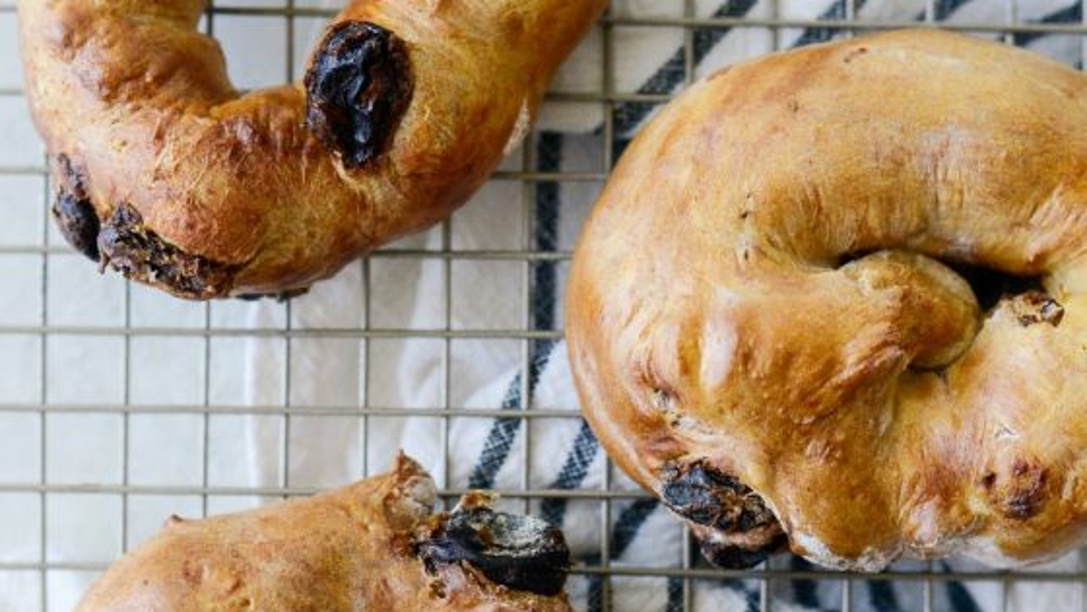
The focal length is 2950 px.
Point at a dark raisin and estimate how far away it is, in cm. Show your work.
Pixel: (497, 548)
Endpoints: (422, 533), (569, 564)
Apparent span = √((569 - 422)² + (564 - 533)²) = 150 px
Actual span ≈ 2.3 cm
Depth = focal length × actual span / apparent span = 2950 × 2.3 / 150 = 45.2 cm
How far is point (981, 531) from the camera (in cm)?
45.0
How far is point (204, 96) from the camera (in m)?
0.45
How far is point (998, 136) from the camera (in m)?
0.44
